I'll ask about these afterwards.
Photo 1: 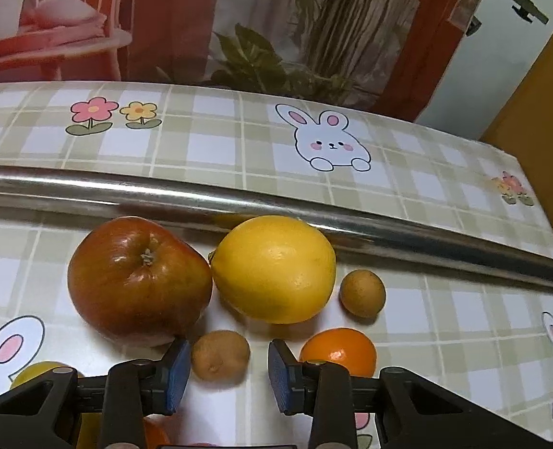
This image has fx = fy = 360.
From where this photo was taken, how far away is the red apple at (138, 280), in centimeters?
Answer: 13.3
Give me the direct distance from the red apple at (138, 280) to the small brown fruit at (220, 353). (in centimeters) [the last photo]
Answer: 5.1
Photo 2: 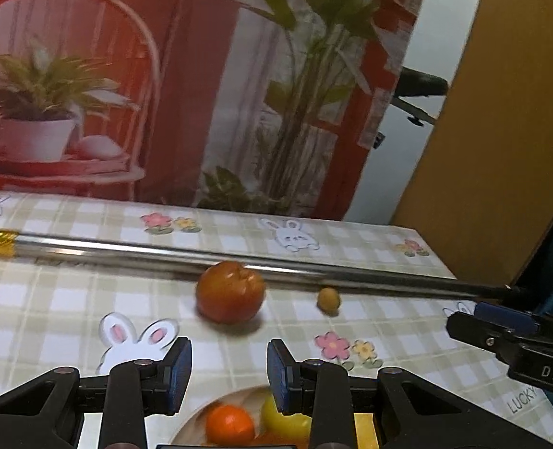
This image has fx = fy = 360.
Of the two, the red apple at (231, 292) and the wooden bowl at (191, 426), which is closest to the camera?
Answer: wooden bowl
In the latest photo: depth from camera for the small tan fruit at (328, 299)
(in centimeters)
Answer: 40.7
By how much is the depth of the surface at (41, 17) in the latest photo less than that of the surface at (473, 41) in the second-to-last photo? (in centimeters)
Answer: 25.7
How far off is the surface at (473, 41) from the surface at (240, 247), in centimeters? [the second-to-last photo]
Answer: 83.5
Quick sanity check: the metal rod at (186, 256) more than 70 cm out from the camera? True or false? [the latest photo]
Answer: false
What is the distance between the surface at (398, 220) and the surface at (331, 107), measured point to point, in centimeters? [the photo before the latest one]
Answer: 17.0
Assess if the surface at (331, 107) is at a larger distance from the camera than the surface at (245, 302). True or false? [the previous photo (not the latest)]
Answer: true
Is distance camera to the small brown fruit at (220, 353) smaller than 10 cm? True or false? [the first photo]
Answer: false
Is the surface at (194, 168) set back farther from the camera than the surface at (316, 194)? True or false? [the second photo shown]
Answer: false
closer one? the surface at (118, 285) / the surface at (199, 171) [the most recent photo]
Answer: surface at (118, 285)
